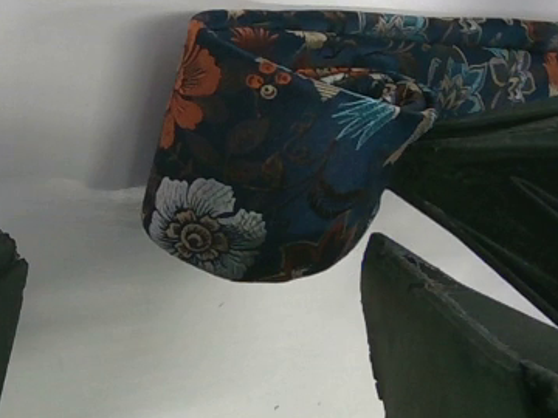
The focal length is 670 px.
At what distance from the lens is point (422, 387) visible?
10.7 centimetres

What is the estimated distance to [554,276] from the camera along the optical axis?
7.60 inches

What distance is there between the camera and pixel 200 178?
14.6cm

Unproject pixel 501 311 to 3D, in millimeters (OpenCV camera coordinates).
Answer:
(32, 15, 104)

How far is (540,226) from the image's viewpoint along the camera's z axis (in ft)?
0.619

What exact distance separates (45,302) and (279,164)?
6.8 cm

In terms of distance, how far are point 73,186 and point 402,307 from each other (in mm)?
81

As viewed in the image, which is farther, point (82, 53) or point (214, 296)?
point (214, 296)

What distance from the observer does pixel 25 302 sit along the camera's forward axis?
0.512ft

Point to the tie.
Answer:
(264, 177)

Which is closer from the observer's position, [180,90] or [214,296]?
[180,90]

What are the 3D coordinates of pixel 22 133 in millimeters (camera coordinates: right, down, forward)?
(-56, -16, 141)

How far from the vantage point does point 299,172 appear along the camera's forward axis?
0.143 meters

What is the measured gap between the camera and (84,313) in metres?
0.169

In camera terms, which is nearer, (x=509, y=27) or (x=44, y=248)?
(x=44, y=248)

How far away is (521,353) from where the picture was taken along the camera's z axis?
0.276ft

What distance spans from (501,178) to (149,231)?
96mm

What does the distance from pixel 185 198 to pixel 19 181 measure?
1.46 inches
